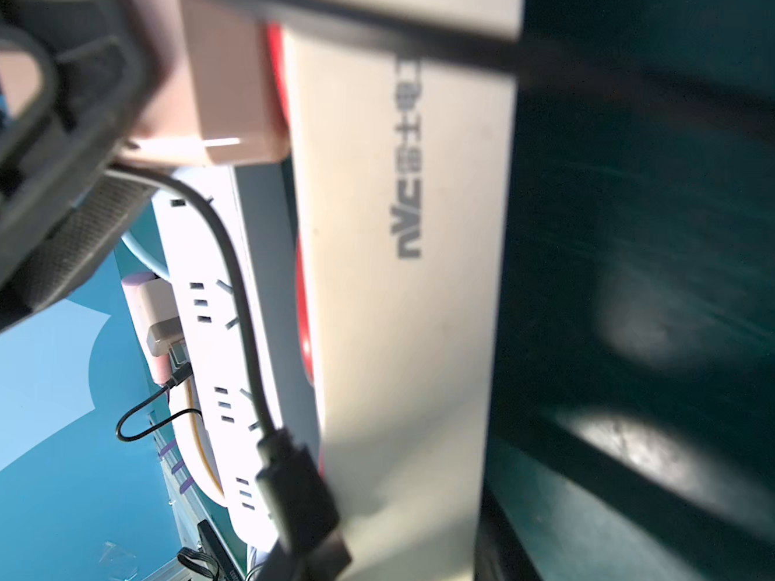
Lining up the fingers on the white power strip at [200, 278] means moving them 7.4 cm to the left and 2.6 cm up.
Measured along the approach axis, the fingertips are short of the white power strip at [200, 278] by 6.6 cm.
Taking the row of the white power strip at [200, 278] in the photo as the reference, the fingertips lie below it.
